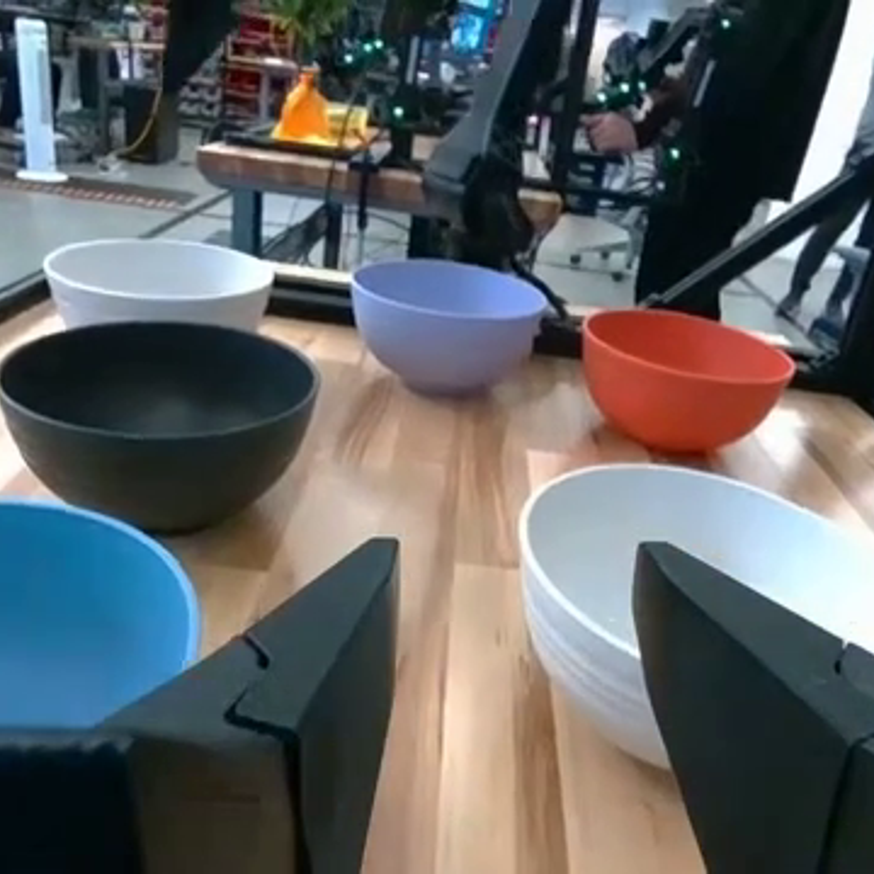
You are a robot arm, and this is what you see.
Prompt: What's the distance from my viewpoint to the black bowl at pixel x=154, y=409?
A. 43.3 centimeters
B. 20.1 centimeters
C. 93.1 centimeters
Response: A. 43.3 centimeters

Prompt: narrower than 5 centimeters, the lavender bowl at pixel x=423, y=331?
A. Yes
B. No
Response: B. No

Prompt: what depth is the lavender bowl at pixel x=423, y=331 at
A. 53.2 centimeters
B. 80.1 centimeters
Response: A. 53.2 centimeters

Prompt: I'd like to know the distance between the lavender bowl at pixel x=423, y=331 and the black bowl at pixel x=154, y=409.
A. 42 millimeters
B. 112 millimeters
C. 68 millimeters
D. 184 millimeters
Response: D. 184 millimeters

